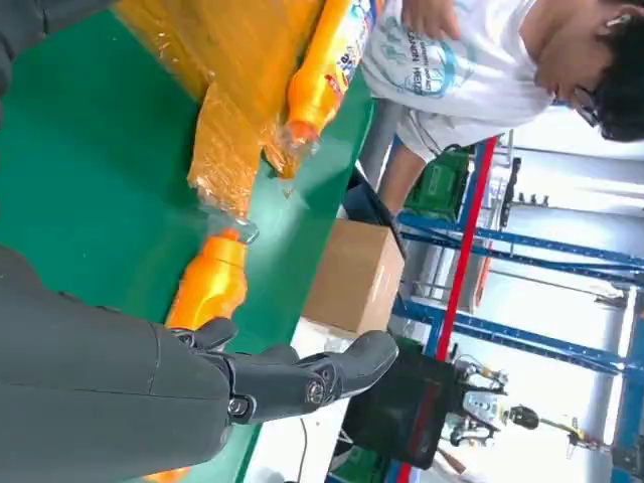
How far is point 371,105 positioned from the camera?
0.975 metres

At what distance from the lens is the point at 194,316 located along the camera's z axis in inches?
18.15

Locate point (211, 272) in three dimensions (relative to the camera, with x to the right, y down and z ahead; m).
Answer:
(-0.123, 0.034, 0.477)

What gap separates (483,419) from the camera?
416.2cm

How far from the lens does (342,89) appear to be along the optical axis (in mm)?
637

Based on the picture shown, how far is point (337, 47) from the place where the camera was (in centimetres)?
61.4

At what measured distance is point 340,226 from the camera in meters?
0.900

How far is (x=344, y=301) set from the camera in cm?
84.3

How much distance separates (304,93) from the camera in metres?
0.601

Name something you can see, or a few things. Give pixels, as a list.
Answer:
- green tabletop (97,181)
- person (469,60)
- yellow sheet (238,112)
